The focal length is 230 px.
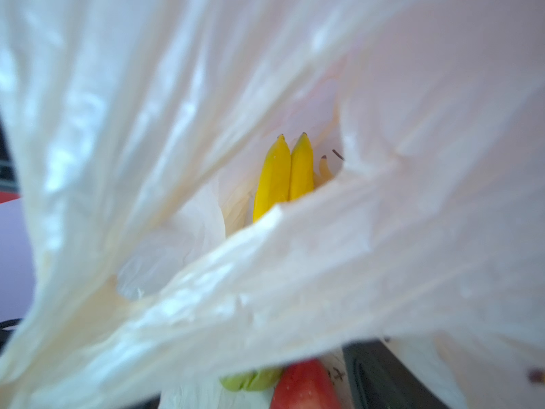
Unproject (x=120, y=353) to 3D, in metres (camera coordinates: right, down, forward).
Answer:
(-0.056, 0.051, 0.081)

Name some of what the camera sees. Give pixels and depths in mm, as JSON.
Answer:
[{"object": "red fruit", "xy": [304, 385], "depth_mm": 178}]

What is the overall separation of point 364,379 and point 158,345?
0.076 m

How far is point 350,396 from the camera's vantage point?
7.52 inches

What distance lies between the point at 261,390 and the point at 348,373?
13.9 cm

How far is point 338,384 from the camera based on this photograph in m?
0.199

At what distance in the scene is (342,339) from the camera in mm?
163

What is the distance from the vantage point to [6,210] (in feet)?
1.498

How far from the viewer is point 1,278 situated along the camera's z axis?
1.632 feet

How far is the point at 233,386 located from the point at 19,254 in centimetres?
64.9

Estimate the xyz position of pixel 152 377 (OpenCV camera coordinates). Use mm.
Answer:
(-44, 59, 81)

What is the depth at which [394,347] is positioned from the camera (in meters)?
0.196

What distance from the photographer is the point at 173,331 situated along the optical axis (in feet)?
0.320

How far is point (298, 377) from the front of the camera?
0.187 m

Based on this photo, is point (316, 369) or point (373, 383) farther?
point (316, 369)
